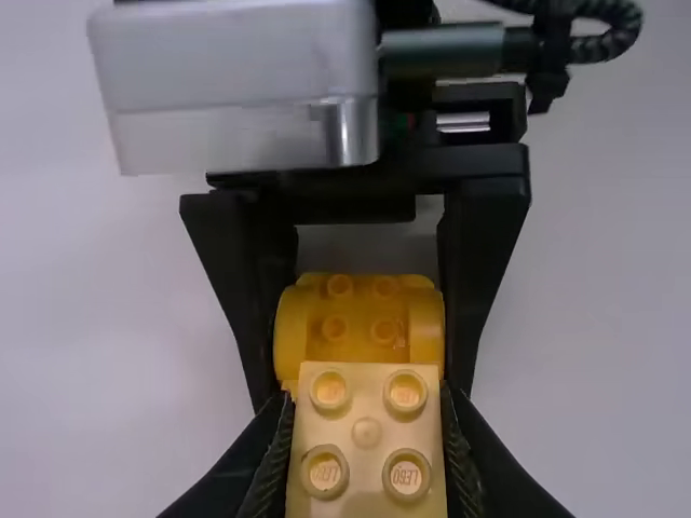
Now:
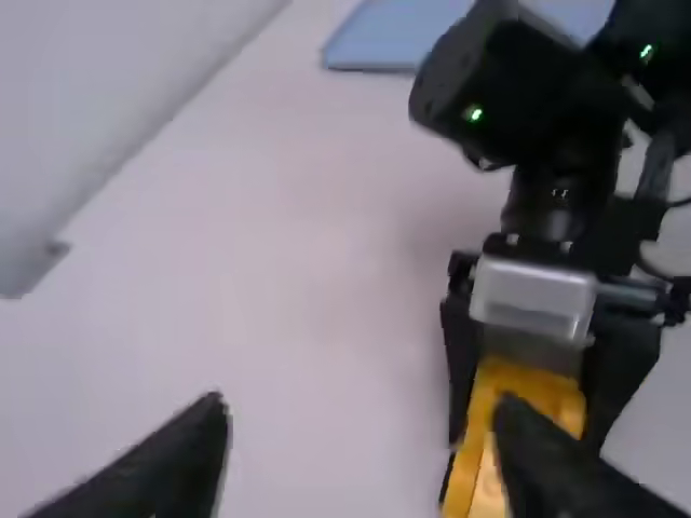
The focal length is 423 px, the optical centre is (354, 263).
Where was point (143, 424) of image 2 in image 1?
out of view
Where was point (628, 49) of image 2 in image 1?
moved
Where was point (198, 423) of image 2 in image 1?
on the gripper
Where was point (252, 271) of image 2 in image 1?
out of view
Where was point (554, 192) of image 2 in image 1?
moved
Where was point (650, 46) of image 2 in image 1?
moved
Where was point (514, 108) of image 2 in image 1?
moved
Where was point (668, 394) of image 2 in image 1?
[544, 215]
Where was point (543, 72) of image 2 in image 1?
moved
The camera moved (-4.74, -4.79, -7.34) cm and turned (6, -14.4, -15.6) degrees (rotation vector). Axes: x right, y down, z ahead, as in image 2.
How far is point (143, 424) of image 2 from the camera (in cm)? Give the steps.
Match in image 1: out of view, so can't triangulate
Depth by eye ≈ 27.0 cm
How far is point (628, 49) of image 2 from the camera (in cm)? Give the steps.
Match in image 1: it moved, so can't triangulate
Depth by eye ≈ 20.1 cm
